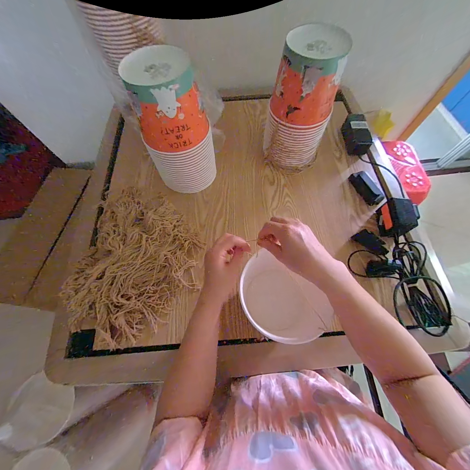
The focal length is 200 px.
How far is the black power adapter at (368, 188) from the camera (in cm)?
58.0
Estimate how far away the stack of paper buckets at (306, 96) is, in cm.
51.5
